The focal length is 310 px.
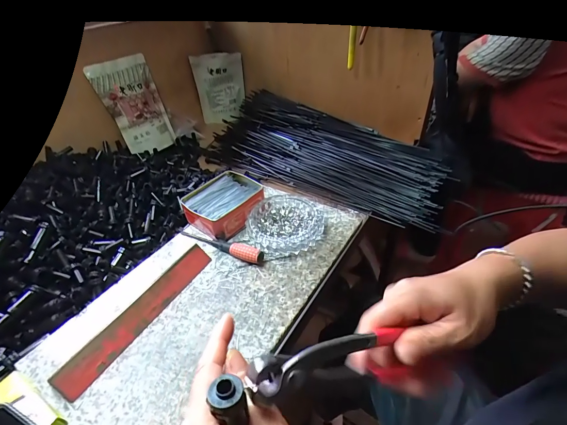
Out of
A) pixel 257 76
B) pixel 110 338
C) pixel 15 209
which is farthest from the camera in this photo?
pixel 257 76

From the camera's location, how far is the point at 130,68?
0.717m

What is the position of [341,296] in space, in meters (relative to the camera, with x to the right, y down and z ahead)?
(0.224, 0.321, 1.182)

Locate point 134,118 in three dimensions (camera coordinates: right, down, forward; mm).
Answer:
(-348, -221, 723)

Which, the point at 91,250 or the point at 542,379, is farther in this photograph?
the point at 91,250

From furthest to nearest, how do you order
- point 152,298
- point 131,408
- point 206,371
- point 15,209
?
point 15,209
point 152,298
point 131,408
point 206,371

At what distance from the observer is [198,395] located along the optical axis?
0.174 meters

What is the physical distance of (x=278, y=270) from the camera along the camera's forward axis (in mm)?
462

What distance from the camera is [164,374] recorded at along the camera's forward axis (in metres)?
0.357

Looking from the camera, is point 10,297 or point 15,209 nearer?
point 10,297

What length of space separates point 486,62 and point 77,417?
4.214ft

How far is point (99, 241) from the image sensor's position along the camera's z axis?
0.525m

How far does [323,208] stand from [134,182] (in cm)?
39.3

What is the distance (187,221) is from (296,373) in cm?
42.7

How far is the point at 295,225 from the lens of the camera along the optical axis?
0.522 meters

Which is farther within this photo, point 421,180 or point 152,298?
point 421,180

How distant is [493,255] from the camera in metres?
0.291

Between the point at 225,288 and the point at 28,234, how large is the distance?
0.334 m

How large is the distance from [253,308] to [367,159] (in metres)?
0.409

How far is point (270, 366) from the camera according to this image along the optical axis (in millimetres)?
171

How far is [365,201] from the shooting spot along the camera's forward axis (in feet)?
1.883

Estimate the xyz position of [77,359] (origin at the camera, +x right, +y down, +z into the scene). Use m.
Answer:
(-0.238, 0.169, 0.357)

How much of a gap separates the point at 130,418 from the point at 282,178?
482mm
